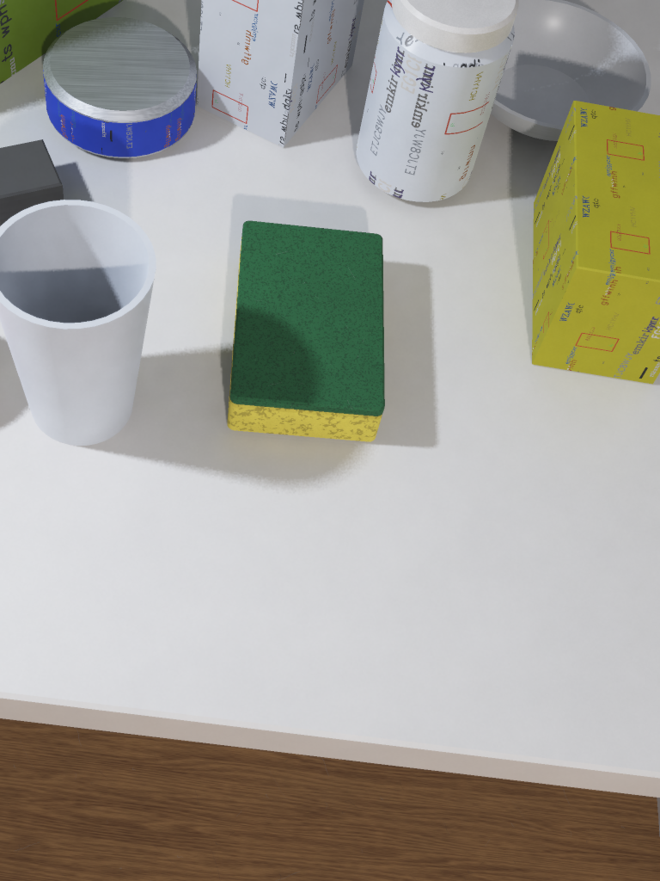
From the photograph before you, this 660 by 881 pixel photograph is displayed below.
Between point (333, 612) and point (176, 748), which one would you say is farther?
point (176, 748)

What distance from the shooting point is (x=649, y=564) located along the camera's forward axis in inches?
22.59

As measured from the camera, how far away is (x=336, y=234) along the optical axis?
24.48 inches

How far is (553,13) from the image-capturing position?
2.461 ft

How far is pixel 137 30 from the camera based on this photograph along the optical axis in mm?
679

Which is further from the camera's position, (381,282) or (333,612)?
(381,282)

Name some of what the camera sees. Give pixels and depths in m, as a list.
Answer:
- sponge [308, 333]: 0.584 m
- can [119, 87]: 0.652 m

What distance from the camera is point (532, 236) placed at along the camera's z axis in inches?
26.82

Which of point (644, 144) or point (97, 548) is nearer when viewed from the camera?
point (97, 548)

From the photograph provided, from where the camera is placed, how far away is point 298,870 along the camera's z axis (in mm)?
1107

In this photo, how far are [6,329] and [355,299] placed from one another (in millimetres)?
182

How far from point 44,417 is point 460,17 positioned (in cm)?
28.1

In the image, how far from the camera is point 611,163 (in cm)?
60.6

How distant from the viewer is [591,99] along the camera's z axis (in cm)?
74.5

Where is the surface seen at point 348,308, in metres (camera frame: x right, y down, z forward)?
(0.009, -0.066, 0.596)

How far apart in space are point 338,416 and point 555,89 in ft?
1.01

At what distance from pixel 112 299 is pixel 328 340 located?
10.7 centimetres

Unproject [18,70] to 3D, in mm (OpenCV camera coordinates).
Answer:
(-183, -217, 696)
